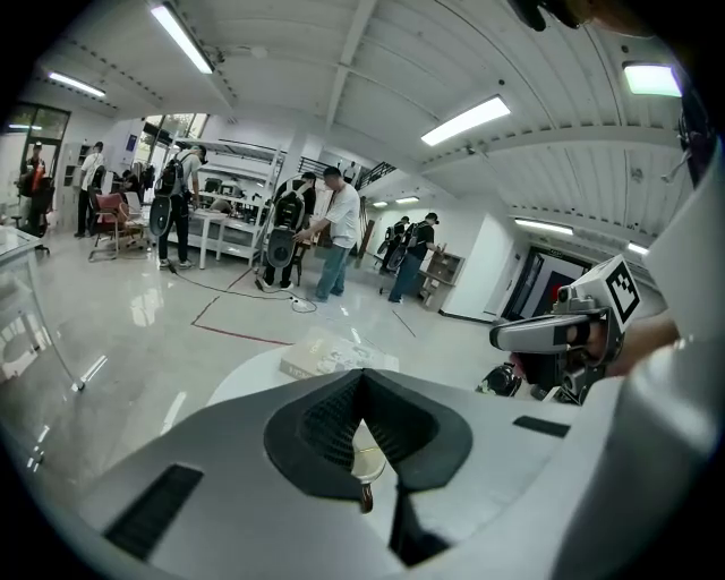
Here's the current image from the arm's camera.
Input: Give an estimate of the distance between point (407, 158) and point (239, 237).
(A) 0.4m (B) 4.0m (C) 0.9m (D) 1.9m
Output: (B)
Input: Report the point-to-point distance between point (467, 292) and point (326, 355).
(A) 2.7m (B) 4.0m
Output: (B)
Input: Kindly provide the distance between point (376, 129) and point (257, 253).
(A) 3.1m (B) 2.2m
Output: (A)
